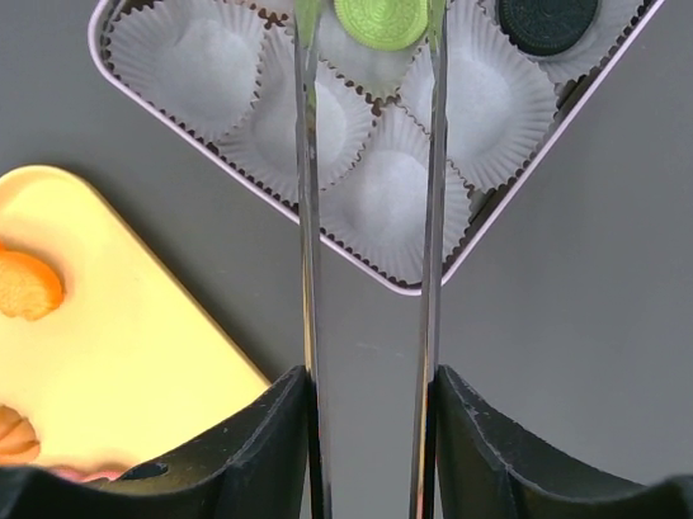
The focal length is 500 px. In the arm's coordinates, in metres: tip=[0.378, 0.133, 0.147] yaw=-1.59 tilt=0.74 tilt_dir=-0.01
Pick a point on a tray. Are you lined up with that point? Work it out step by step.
Tray: pixel (123, 373)
Where the gripper would land, going straight down: (376, 315)
Offset right in the picture ≈ -0.143 m
Offset up in the picture ≈ -0.036 m
Picture right, in the arm's axes = (cos(yaw), sin(yaw)) = (cos(-1.59), sin(-1.59)) = (-0.019, -1.000)
Picture up, in the arm's axes = (-sin(yaw), cos(yaw)) = (1.000, -0.019)
Move = offset right × picture right + offset up × picture up = -0.143 × (-0.019, -1.000) + (-0.036) × (1.000, -0.019) = (-0.033, 0.144) m
Target = tip + move = (0.378, 0.133) + (-0.033, 0.144) = (0.345, 0.277) m
Length of the move = √((-0.033)² + 0.144²) = 0.148 m
Lined up (within 0.02 m)? 0.148 ≥ 0.02, so no
